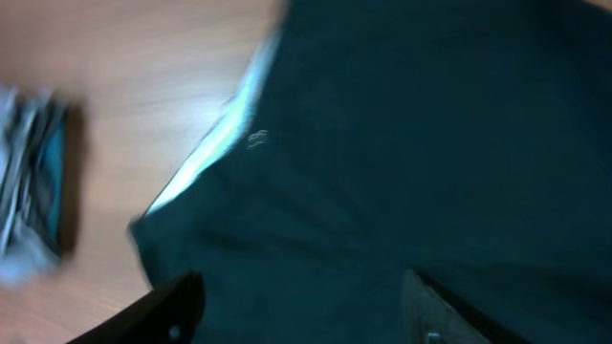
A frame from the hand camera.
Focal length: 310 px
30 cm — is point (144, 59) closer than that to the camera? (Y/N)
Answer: N
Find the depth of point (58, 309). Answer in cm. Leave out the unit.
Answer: 46
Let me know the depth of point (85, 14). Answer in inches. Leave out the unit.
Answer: 19
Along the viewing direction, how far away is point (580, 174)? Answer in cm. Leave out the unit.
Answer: 25
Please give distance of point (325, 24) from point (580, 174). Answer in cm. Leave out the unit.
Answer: 27
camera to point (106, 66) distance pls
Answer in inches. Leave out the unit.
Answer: 18
